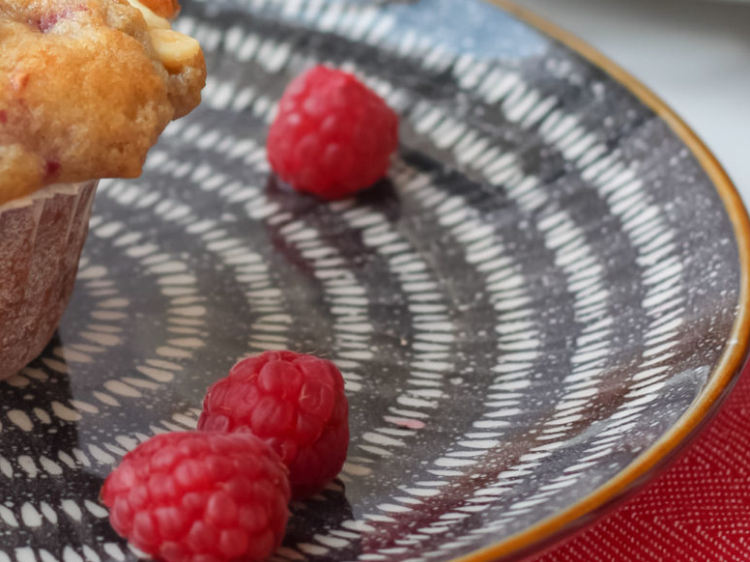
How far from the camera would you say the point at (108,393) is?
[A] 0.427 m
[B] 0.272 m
A
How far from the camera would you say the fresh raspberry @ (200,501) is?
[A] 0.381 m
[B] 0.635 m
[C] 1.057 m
A
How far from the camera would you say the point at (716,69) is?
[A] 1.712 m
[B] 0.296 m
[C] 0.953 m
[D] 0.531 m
D
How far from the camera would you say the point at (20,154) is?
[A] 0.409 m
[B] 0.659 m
A
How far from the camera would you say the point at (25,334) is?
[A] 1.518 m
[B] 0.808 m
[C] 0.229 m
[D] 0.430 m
D
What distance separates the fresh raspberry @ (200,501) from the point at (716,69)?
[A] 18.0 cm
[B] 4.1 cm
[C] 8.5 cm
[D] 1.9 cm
A
